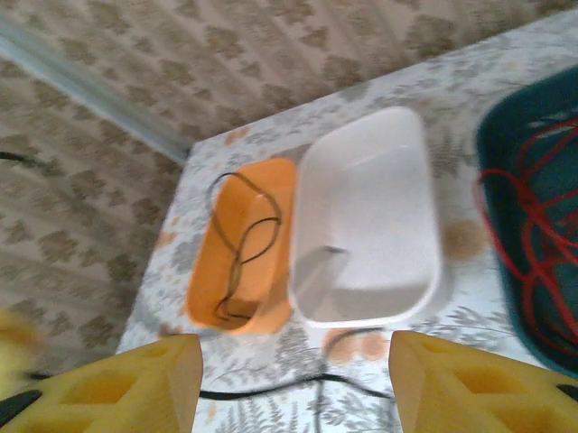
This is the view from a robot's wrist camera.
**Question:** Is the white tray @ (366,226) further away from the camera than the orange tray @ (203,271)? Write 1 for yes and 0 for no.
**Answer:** 0

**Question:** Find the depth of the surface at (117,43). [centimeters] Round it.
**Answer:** 62 centimeters

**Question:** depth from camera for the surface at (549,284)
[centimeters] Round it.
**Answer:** 26 centimeters

